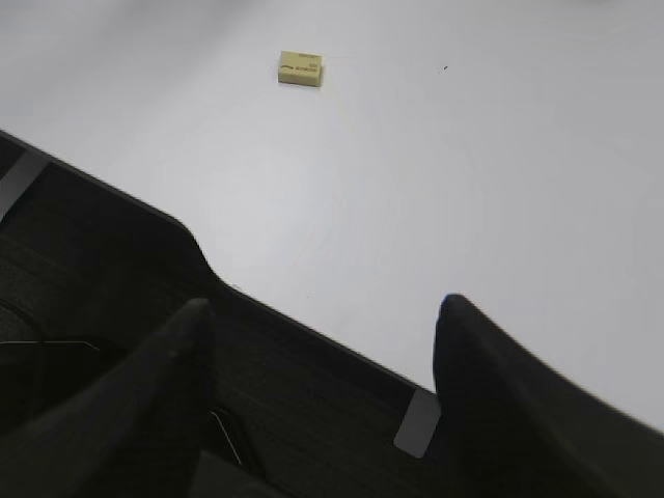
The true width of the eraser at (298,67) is twenty-three millimetres.
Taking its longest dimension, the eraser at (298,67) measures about thirty-two millimetres.
